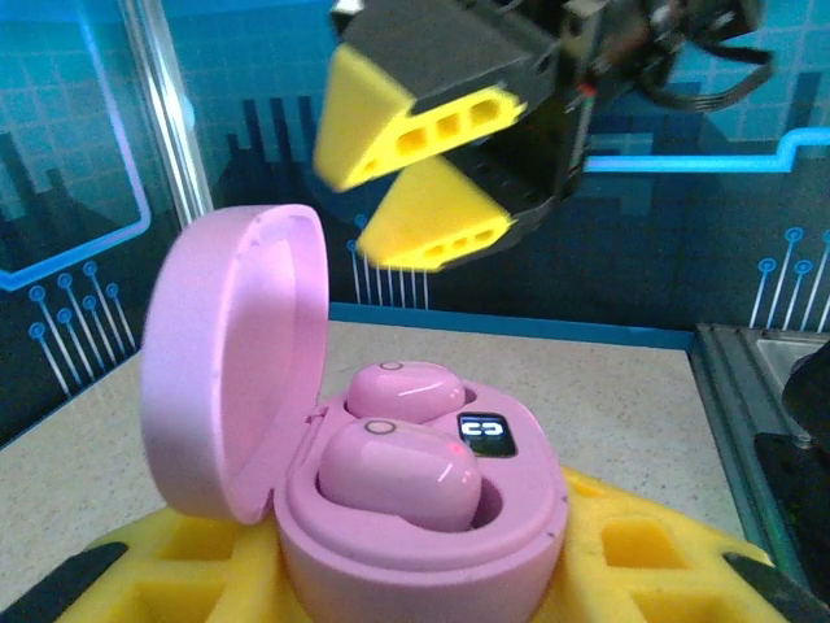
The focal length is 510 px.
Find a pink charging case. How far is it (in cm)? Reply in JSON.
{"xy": [237, 428], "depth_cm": 6.8}
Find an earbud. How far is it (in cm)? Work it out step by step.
Location: (413, 473)
Edges: (325, 450), (480, 492)
Size in the image = sqrt((480 - 325)^2 + (492 - 450)^2) = 161 px
True size: about 1.9 cm
Distance = focal length * true size / size in the image = 510 * 1.9 / 161 = 6.0 cm
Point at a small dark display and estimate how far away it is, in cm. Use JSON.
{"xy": [485, 431], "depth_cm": 7.5}
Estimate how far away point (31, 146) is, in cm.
56.0
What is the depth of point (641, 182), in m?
0.588
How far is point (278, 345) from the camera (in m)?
0.087
